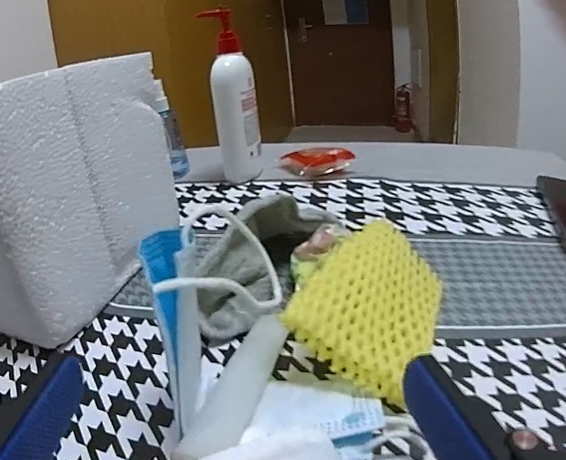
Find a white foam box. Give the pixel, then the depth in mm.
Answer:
[31,206], 179 mm

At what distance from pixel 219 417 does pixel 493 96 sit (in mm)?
1646

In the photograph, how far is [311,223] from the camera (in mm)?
279

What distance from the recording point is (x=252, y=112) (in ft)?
1.405

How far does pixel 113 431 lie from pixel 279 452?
0.091m

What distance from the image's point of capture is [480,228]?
31.2 centimetres

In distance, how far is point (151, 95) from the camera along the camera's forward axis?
0.288 metres

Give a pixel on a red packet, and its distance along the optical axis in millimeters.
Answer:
[317,160], 429 millimeters

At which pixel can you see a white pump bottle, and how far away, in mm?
(238,110), 408 mm

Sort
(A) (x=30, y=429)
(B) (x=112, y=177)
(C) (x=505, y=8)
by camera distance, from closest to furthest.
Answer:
1. (A) (x=30, y=429)
2. (B) (x=112, y=177)
3. (C) (x=505, y=8)

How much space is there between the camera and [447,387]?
78 millimetres

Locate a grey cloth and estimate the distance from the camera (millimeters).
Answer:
(241, 257), 236 millimeters

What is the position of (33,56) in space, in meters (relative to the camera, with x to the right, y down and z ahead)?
(-1.036, -0.762, 1.287)

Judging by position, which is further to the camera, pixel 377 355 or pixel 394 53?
pixel 394 53

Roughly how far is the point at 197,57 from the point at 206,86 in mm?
163

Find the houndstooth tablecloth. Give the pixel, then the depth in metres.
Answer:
(557, 383), 0.159 metres

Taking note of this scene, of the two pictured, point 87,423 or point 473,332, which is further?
point 473,332

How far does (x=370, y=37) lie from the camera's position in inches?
135.27

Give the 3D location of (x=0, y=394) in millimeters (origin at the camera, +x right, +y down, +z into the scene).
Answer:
(-167, 99, 172)

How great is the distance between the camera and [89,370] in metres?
0.196

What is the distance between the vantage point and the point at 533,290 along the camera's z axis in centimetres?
23.1

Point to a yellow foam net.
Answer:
(367, 307)

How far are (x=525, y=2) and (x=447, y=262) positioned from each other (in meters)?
1.252
